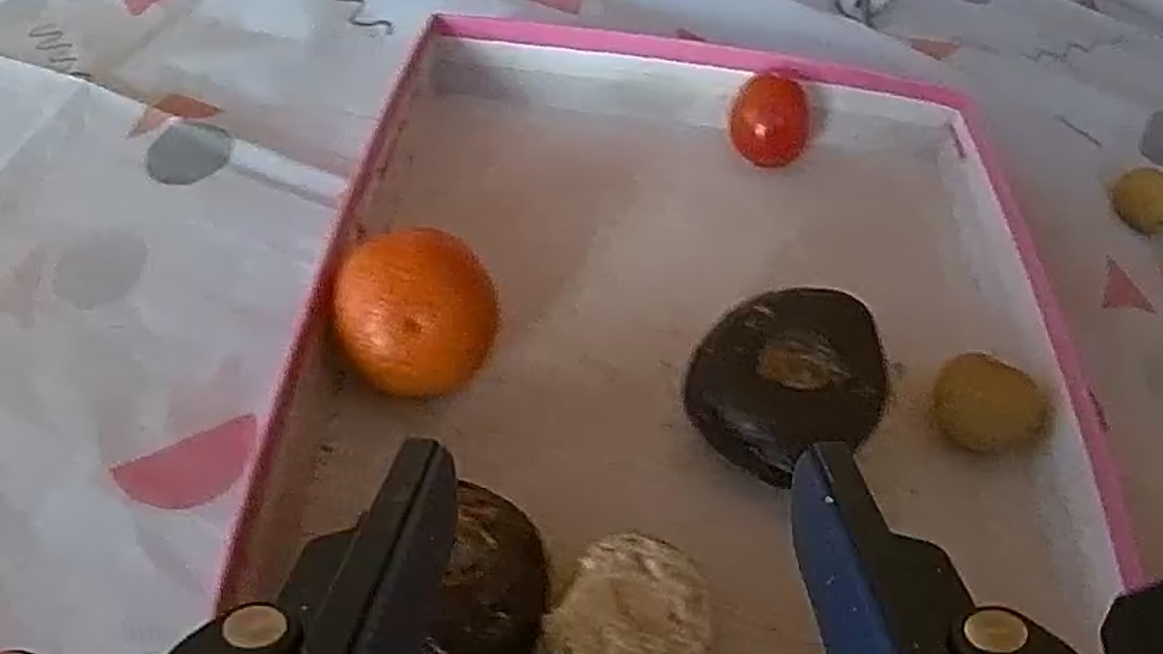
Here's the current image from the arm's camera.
Determine if the small tan fruit at x=988, y=402 sits right or left of the shallow pink-rimmed white tray at x=581, y=236 in the picture.
A) right
B) left

A

With the camera as the reference point, is the red cherry tomato at x=770, y=117 closer or farther than the round orange mandarin?
A) closer
B) farther

B

As the frame is displayed, does the shallow pink-rimmed white tray at x=581, y=236 sit down or up from the red cherry tomato at x=770, y=117?
A) up
B) down

B

Is the red cherry tomato at x=770, y=117 over 50 mm wide?
A) No
B) Yes

A

Relative to the photo, should the shallow pink-rimmed white tray at x=581, y=236 be pushed down or up so it arrives at the dark brown avocado?
A) up
B) down

B

